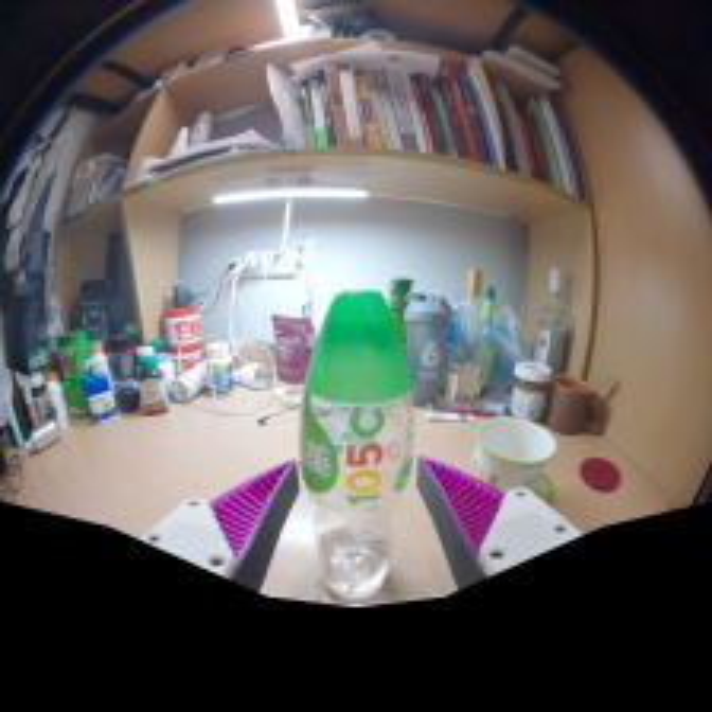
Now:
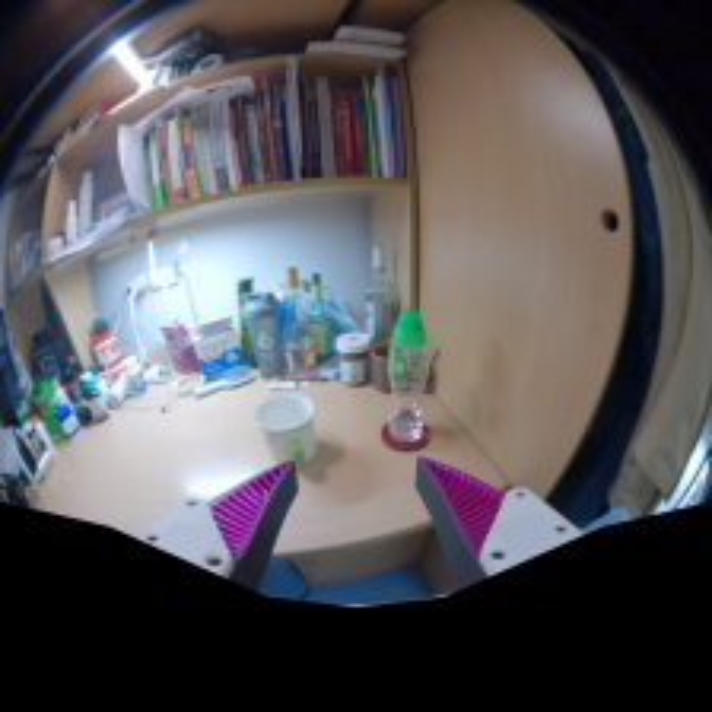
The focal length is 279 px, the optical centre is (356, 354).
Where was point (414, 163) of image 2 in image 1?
[589, 189]
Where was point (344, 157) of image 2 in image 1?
[531, 164]
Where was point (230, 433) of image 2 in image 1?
hidden
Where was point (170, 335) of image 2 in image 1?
[285, 328]
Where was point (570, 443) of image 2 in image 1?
out of view
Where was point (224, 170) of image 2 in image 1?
[411, 136]
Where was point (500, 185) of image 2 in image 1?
[675, 216]
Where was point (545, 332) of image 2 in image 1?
out of view
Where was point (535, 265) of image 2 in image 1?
out of view
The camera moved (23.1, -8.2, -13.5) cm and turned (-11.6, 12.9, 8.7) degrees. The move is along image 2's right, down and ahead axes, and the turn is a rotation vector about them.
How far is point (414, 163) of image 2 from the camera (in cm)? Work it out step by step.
Same point in image 1: (589, 189)
Lens distortion: too large to triangulate
Depth by eye ≈ 47.3 cm
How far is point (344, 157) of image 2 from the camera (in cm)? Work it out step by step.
Same point in image 1: (531, 164)
Lens distortion: too large to triangulate
Depth by eye ≈ 48.4 cm
